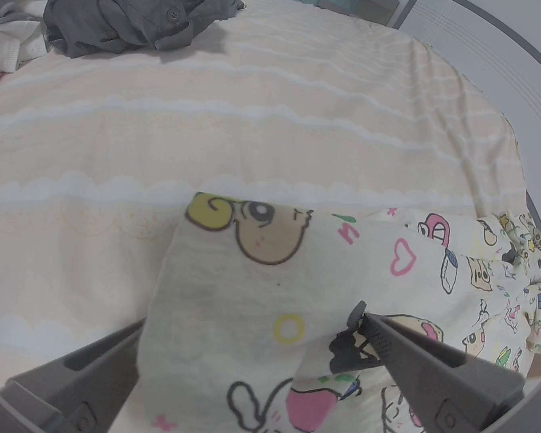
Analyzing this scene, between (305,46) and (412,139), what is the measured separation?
0.749 ft

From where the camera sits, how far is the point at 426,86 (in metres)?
0.41

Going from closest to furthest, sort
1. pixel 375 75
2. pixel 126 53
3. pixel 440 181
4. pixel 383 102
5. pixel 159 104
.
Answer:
1. pixel 159 104
2. pixel 126 53
3. pixel 440 181
4. pixel 383 102
5. pixel 375 75

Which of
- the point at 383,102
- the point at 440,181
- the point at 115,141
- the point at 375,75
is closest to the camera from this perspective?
the point at 115,141

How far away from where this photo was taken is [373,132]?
19.7 cm

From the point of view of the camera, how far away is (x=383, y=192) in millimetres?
155

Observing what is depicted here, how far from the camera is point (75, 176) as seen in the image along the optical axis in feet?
0.30

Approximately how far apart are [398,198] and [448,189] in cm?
11.9

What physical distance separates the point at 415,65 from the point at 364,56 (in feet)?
0.74

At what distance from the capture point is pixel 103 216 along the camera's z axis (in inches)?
3.45

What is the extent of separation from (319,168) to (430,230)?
0.10m

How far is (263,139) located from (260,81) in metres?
0.09

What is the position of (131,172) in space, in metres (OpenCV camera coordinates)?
(-0.079, -0.025, 0.102)

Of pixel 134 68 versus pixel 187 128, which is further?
pixel 134 68

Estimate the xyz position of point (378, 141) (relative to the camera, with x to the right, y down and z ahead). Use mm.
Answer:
(110, -76, 191)

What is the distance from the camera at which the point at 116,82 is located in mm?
134

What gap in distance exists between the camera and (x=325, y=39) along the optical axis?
36.1cm

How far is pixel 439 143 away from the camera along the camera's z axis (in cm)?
25.9

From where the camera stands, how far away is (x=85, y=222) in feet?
0.27

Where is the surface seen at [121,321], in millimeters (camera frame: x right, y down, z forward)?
(-64, 45, 71)

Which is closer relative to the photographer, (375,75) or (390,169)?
(390,169)

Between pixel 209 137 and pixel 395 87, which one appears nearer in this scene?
pixel 209 137

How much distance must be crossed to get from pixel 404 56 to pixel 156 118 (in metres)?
0.74
